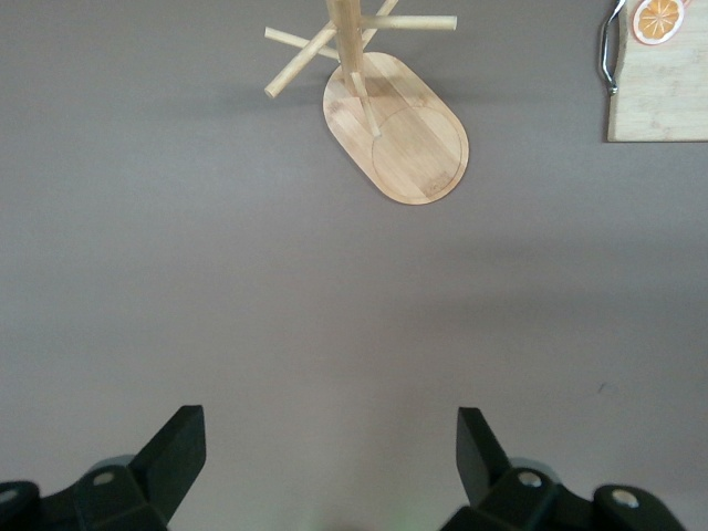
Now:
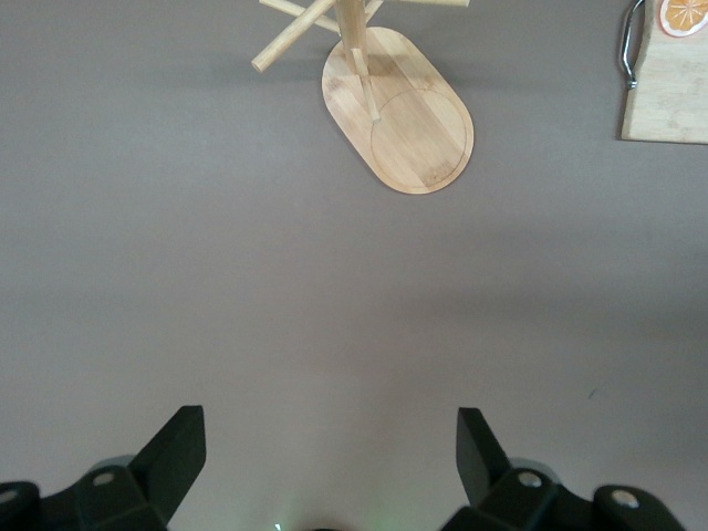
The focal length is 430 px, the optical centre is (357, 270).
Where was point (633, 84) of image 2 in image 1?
[614, 90]
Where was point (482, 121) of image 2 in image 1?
[476, 132]
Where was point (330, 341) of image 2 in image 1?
[343, 350]
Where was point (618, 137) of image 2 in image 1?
[605, 140]
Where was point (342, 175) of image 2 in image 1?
[346, 190]
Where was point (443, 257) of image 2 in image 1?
[447, 262]
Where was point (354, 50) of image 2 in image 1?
[353, 74]
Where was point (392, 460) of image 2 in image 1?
[410, 465]
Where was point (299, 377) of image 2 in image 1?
[315, 387]
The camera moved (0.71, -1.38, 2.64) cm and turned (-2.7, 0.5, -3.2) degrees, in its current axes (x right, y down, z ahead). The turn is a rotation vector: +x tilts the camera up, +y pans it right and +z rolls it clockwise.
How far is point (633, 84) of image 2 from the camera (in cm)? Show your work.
Match in image 1: (614, 90)
Lens distortion: small
Corrected for the turn = (614, 90) rotated by (2.7, -0.5, 3.2) degrees = (624, 82)
Parallax in x = 624 - 633 = -9 px, too small to triangulate
Depth ≈ 51.5 cm
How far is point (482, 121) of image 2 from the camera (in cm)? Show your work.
Match in image 1: (476, 132)
Lens distortion: small
Corrected for the turn = (476, 132) rotated by (2.7, -0.5, 3.2) degrees = (482, 117)
Parallax in y = 117 - 121 = -4 px, too small to triangulate
Depth ≈ 54.0 cm
